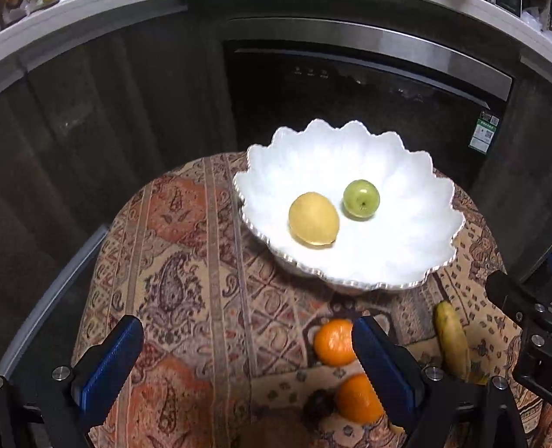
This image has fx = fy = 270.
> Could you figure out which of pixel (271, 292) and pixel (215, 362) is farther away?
Pixel (271, 292).
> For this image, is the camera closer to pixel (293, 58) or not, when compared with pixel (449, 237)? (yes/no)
No.
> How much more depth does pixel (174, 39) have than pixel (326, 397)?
22.8 cm.
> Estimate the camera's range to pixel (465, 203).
37.6 cm.
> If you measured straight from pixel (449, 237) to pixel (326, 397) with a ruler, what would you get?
21.9 cm.
